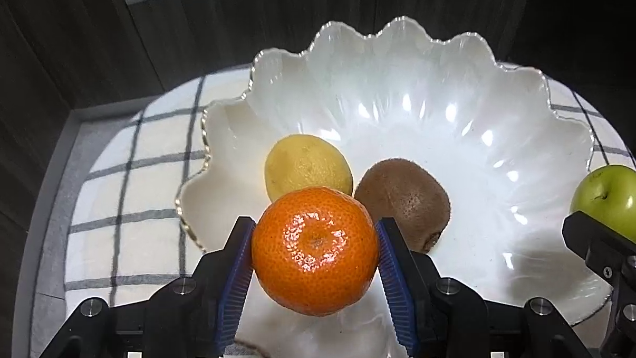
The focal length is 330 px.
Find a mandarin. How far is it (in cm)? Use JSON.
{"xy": [314, 240], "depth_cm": 9.8}
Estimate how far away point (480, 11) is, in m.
0.735
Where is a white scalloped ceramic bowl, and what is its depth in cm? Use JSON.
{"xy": [475, 121], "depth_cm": 25.9}
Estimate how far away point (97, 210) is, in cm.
24.0
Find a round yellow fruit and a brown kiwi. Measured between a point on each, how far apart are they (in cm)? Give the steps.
Round yellow fruit: at (299, 161), depth ≈ 19.5 cm
Brown kiwi: at (399, 190), depth ≈ 18.3 cm
Gap in the image plane ≈ 6.0 cm
Depth gap = 19.5 − 18.3 = 1.2 cm
Distance = √(gap in the image plane² + depth gap²) = √(6.0² + 1.2²) = 6.1 cm
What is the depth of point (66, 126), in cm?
85.4
